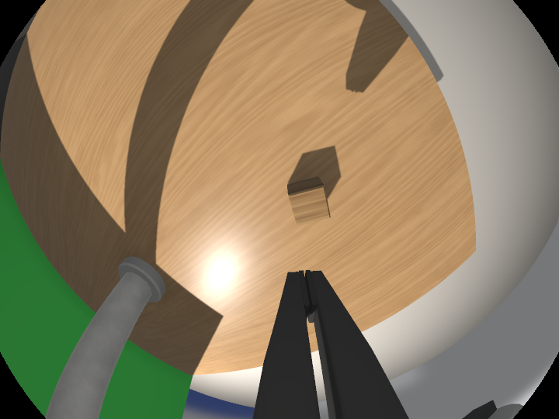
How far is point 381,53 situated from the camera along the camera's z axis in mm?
135

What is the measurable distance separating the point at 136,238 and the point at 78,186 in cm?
14.8

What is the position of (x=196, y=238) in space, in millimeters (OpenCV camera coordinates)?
(-104, 36, 226)

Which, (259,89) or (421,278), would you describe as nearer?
(259,89)

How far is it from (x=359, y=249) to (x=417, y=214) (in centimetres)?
9.2

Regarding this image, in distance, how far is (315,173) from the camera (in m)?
0.192

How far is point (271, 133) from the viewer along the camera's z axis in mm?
176

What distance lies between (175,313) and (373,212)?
376 millimetres

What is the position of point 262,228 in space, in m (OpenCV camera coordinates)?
(-0.019, 0.021, 0.218)

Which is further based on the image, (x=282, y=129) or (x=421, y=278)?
(x=421, y=278)

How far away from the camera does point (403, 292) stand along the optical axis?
27.1cm

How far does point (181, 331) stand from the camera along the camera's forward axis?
0.331 meters

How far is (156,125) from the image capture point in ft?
0.553

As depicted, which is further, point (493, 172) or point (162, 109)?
point (493, 172)

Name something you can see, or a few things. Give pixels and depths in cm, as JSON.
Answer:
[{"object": "block", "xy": [308, 201], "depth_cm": 16.9}]

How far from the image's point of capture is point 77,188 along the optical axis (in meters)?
0.197

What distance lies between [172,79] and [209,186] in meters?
0.125

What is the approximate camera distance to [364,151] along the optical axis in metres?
0.181
